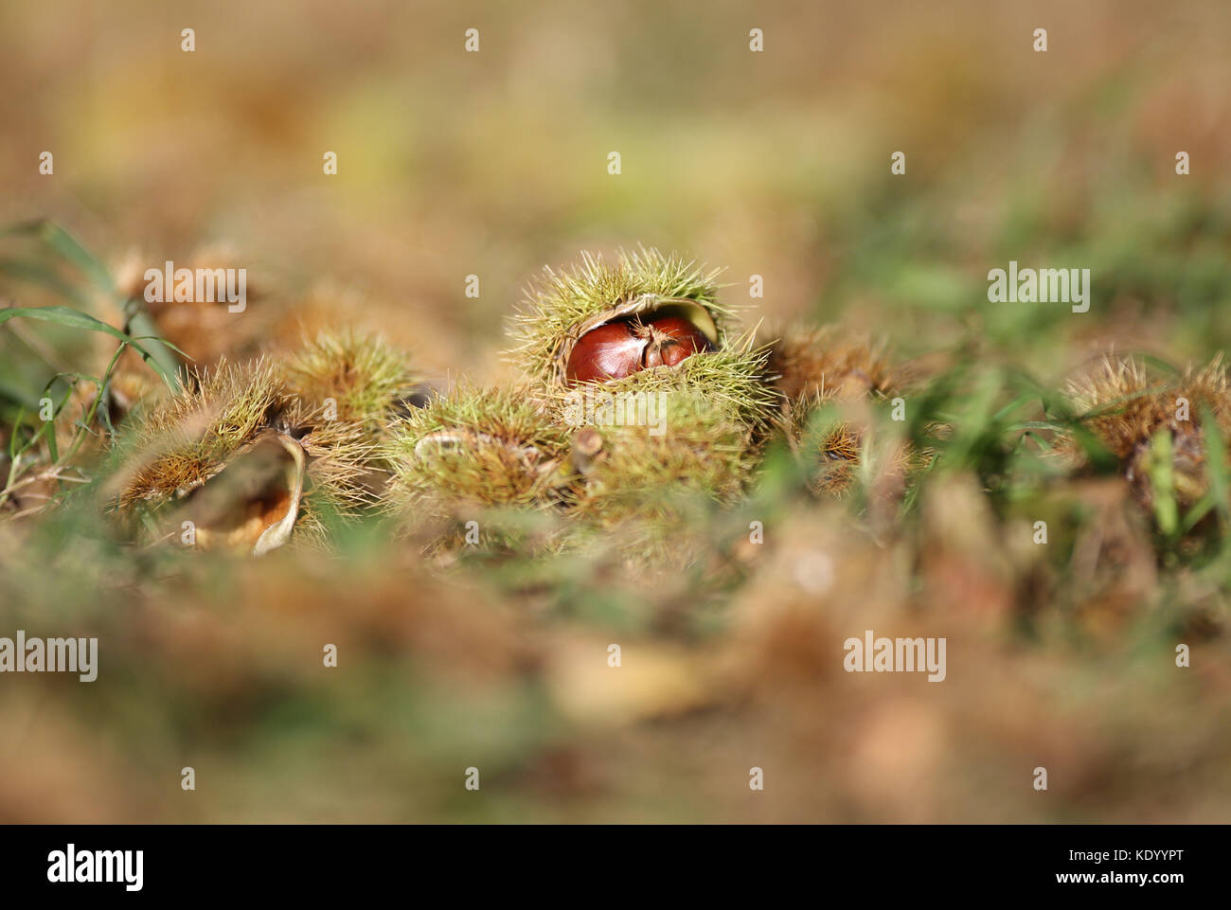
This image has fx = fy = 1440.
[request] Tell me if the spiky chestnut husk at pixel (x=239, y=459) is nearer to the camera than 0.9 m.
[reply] yes
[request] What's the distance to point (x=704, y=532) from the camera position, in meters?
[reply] 0.385 m, roughly.
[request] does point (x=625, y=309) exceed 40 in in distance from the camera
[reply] no
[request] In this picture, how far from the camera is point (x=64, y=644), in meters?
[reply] Around 0.360 m.
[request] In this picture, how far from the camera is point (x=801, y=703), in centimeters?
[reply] Around 35.1 cm.
